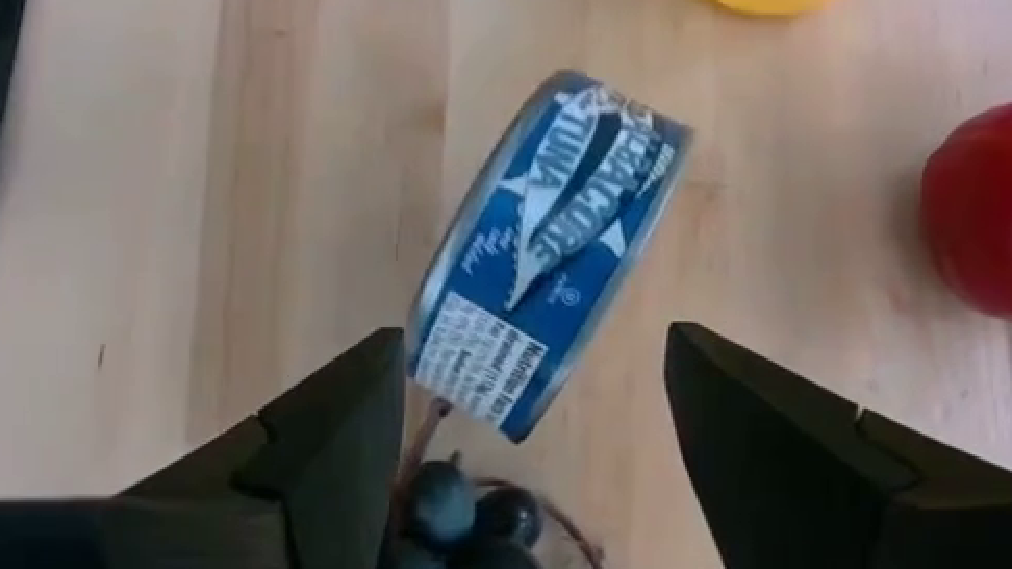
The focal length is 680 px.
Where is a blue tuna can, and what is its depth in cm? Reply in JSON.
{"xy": [542, 257], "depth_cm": 12.6}
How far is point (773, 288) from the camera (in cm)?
21.0
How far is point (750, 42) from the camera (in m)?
0.23
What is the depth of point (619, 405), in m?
0.20
